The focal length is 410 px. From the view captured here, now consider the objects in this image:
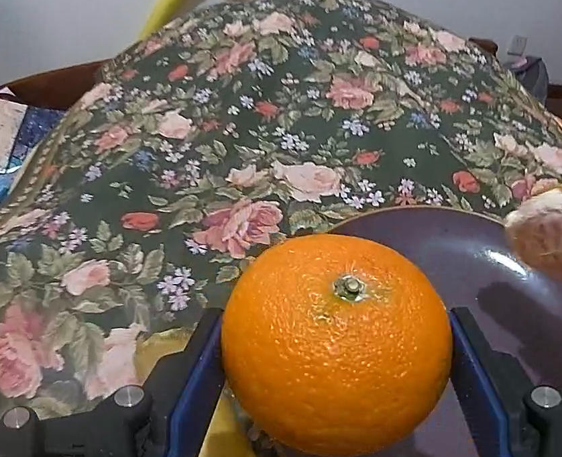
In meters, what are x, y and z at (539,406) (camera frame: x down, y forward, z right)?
(0.036, 0.064, 0.049)

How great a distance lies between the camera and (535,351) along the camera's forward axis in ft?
0.623

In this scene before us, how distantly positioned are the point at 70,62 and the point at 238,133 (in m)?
1.292

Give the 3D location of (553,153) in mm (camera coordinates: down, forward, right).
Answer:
(-77, 353, 279)

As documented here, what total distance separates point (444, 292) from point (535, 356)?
66 mm

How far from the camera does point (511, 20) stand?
1.344 meters

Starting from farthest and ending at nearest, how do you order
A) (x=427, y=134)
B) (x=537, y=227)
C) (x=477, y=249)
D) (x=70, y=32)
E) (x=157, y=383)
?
(x=70, y=32) → (x=427, y=134) → (x=477, y=249) → (x=537, y=227) → (x=157, y=383)

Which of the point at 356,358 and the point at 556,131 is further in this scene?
the point at 556,131

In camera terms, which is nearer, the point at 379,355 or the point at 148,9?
the point at 379,355

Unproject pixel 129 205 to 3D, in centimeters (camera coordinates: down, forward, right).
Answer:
(-1.6, 30.1, -11.7)

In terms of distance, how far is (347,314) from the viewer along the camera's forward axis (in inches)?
3.56

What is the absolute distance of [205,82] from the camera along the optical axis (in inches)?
17.81

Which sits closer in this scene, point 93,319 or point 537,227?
point 537,227

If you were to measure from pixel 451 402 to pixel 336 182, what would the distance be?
19.3 centimetres

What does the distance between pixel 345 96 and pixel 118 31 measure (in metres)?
1.198

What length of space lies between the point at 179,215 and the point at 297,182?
3.70 inches

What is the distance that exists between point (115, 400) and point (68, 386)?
13.9cm

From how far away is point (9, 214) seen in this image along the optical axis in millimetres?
329

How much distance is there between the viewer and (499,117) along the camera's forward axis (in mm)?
402

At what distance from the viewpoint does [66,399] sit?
179 mm

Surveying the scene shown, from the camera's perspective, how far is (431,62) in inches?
18.58

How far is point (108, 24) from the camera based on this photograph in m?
1.226

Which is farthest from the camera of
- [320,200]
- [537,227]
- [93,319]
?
[320,200]
